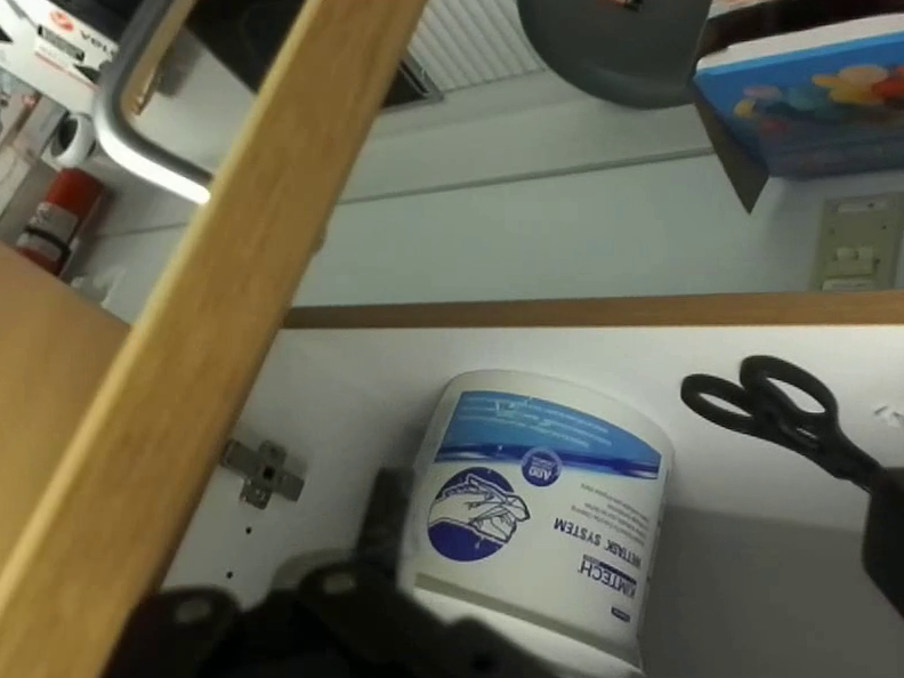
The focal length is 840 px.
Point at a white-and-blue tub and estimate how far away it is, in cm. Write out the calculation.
Pixel: (543, 518)
Edge pixels: (519, 620), (556, 378)
Apparent span = √((556 − 519)² + (620 − 378)²) = 245 px
True span ≈ 14.1 cm
Distance from the camera = focal length × true span / apparent span = 840 × 14.1 / 245 = 48.3 cm
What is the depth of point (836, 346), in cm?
36.2
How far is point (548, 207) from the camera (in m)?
1.015
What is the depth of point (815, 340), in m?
0.365
